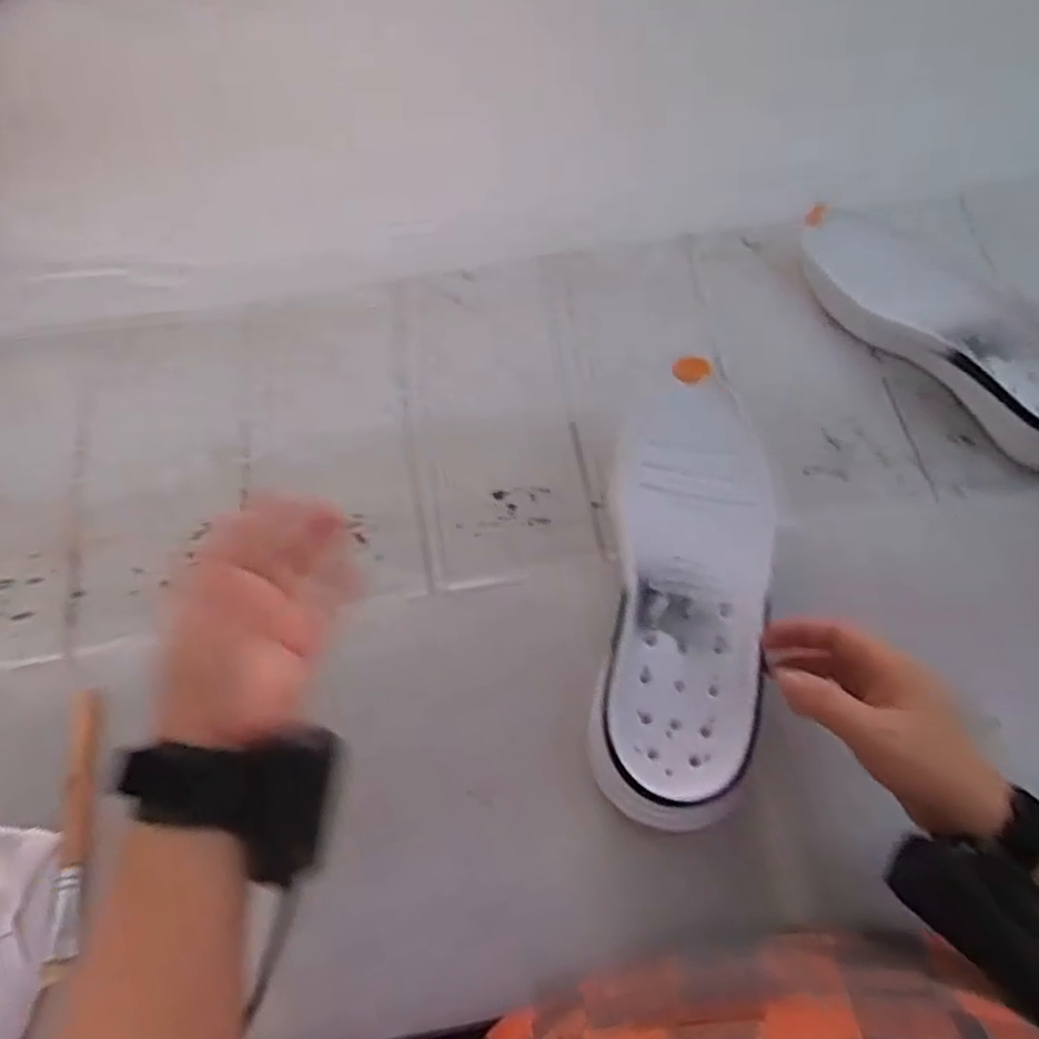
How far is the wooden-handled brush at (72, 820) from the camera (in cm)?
48.6
